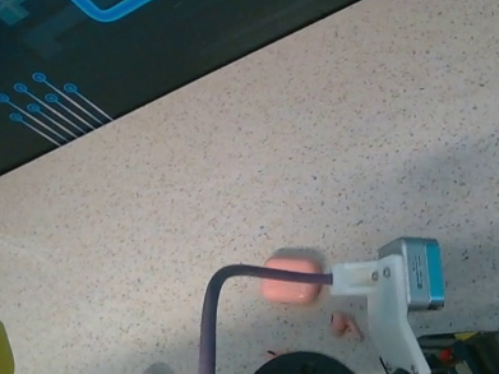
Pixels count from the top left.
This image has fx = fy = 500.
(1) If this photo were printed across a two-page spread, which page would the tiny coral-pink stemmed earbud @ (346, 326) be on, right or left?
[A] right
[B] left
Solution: [A]
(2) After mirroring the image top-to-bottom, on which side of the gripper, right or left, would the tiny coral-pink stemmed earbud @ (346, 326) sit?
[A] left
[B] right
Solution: [B]
